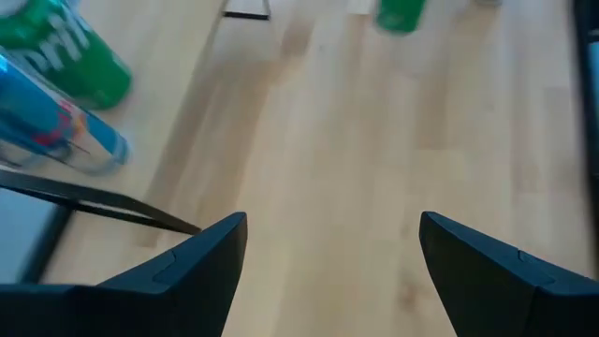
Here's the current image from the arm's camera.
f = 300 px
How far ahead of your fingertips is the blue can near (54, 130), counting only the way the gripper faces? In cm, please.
It's 13.4cm.
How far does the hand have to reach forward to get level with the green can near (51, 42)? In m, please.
Something like 0.174m.
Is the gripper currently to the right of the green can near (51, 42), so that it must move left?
Yes
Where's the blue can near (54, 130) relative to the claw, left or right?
Looks like left.
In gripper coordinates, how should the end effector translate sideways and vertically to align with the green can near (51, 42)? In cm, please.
It's 22.0cm to the left and 7.1cm up.
